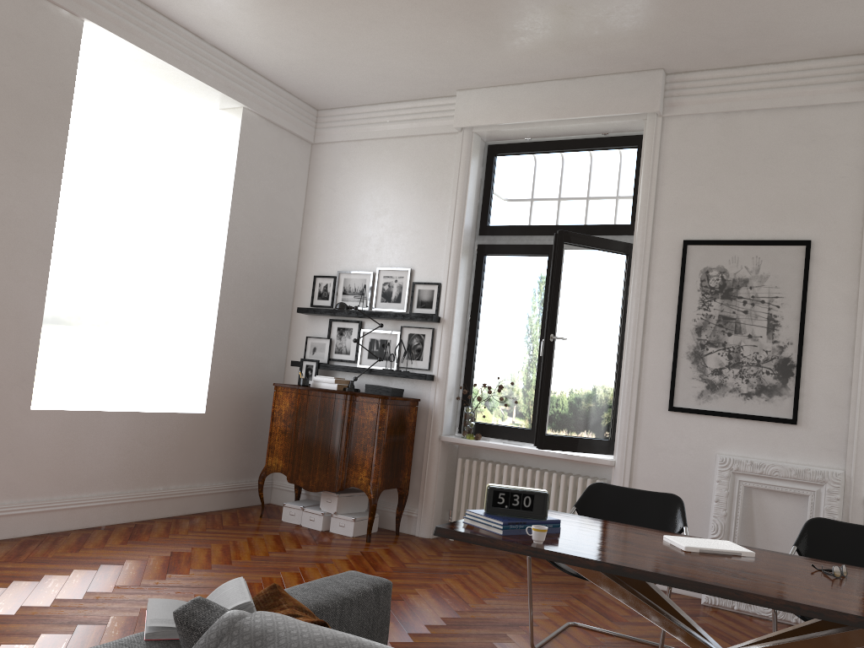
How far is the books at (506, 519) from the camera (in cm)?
331.2
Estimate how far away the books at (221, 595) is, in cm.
197.8
